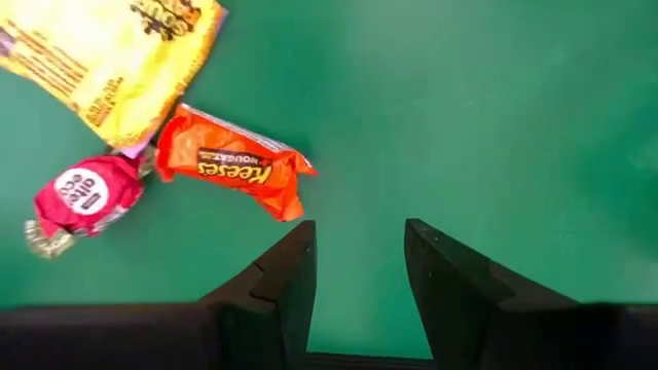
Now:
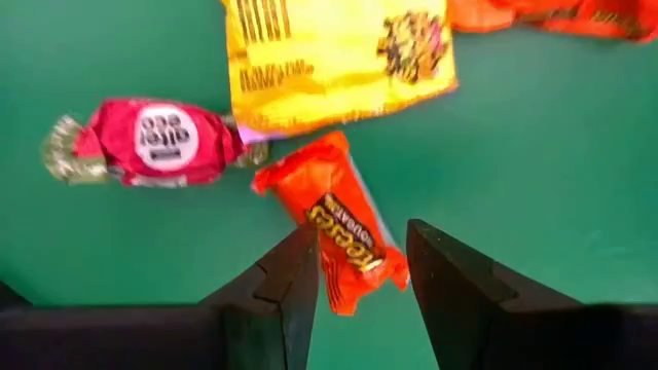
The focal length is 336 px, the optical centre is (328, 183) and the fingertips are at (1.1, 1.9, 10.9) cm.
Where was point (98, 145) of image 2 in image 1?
[53, 224]
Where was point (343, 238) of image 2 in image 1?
[231, 170]
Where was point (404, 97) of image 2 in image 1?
[197, 43]
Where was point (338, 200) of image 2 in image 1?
[210, 149]
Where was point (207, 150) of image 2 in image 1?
[112, 180]
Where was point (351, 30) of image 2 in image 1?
[118, 33]
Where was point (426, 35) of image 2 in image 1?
out of view
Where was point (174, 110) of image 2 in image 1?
[70, 172]
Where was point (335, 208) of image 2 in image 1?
[211, 155]
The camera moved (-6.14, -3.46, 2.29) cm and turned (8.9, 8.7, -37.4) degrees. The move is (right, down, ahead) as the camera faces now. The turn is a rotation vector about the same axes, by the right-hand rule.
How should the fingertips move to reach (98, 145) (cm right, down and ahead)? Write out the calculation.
Same point in image 1: (53, 224)
Lens distortion: small
Corrected for the turn = (53, 224) rotated by (-8.9, -8.7, 37.4) degrees = (-17, 64)
Parallax in x = -17 - 98 = -115 px
Pixels from centre = -17 - 328 = -345 px
Depth = (focal length * move right - pixels from centre * move ahead) / parallax = (336 * (-6.14) - (-345) * 2.29) / (-115) = (-2063.04 - (-790.05)) / (-115) = -1272.99 / (-115) = 11.1 cm
Right of the camera = (x - centre x) * depth / focal length = (98 - 328) * 11.1 / 336 = -7.6 cm
Down from the camera = (y - centre y) * depth / focal length = (145 - 183) * 11.1 / 336 = -1.3 cm
From the fingertips = (right, down, depth) - fingertips = (-7.6, -1.3, 11.1) - (1.1, 1.9, 10.9) = (-8.7, -3.2, 0.2) cm
Between the fingers? no
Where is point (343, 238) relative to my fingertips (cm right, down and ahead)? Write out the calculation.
Same point in image 1: (231, 170)
Lens distortion: small
Corrected for the turn = (231, 170) rotated by (-8.9, -8.7, 37.4) degrees = (190, 144)
Parallax in x = 190 - 343 = -153 px
Pixels from centre = 190 - 328 = -138 px
Depth = (focal length * move right - pixels from centre * move ahead) / parallax = (336 * (-6.14) - (-138) * 2.29) / (-153) = (-2063.04 - (-316.02)) / (-153) = -1747.02 / (-153) = 11.4 cm
Right of the camera = (x - centre x) * depth / focal length = (343 - 328) * 11.4 / 336 = 0.5 cm
Down from the camera = (y - centre y) * depth / focal length = (238 - 183) * 11.4 / 336 = 1.9 cm
From the fingertips = (right, down, depth) - fingertips = (0.5, 1.9, 11.4) - (1.1, 1.9, 10.9) = (-0.6, 0.0, 0.5) cm
Between the fingers? yes
